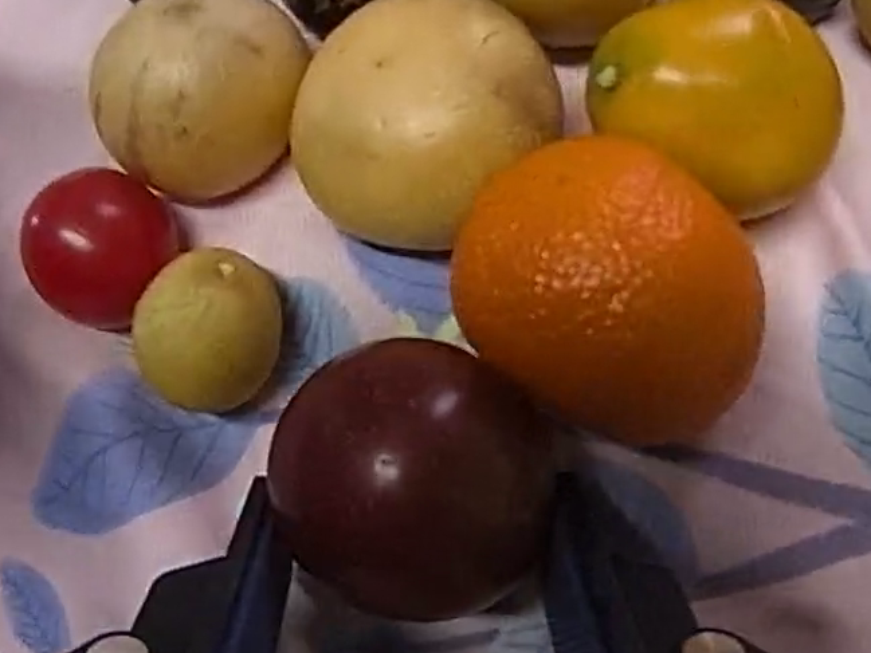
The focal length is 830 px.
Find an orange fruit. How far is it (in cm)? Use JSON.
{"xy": [604, 283], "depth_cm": 10.0}
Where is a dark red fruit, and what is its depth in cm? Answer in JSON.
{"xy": [411, 471], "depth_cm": 9.7}
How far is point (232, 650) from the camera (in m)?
0.08
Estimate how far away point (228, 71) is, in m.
0.14
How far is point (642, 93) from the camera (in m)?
0.11
